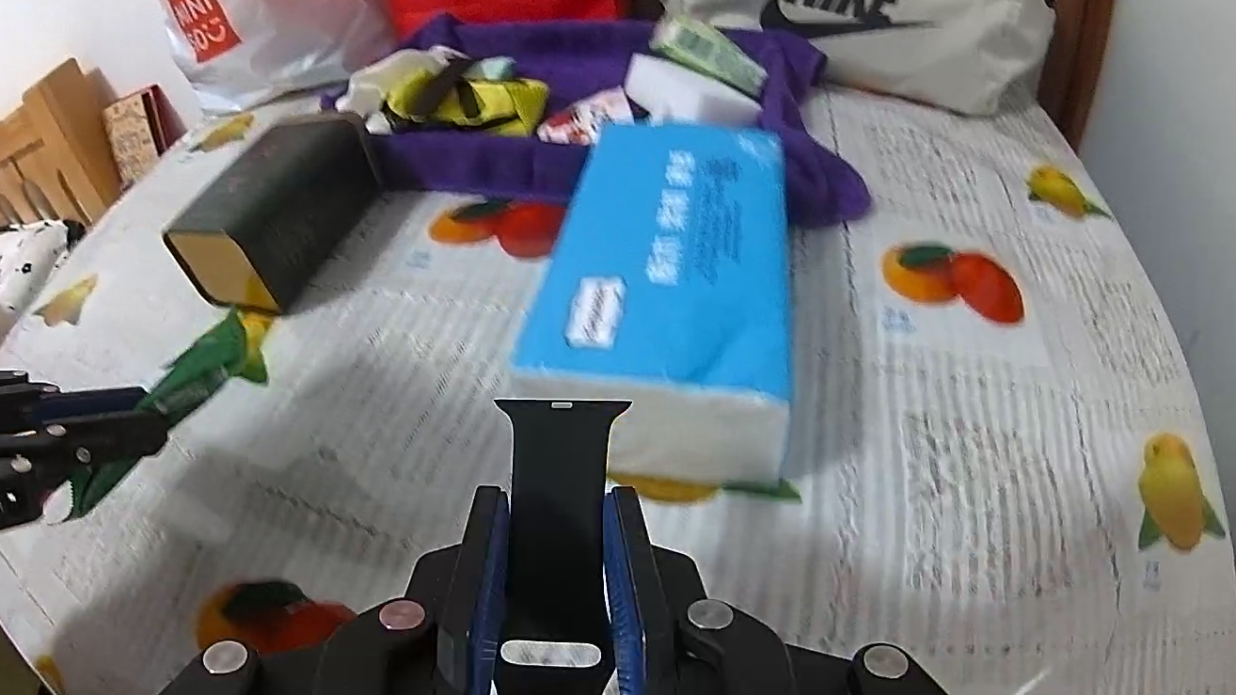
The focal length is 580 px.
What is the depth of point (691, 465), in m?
0.193
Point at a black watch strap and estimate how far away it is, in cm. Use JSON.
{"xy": [559, 526], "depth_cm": 12.2}
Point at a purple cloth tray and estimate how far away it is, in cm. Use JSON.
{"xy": [482, 165], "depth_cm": 32.1}
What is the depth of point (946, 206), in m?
0.280
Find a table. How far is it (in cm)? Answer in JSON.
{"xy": [1014, 470], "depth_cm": 17.6}
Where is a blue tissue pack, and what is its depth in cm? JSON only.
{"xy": [671, 292], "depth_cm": 18.2}
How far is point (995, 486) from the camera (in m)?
0.173
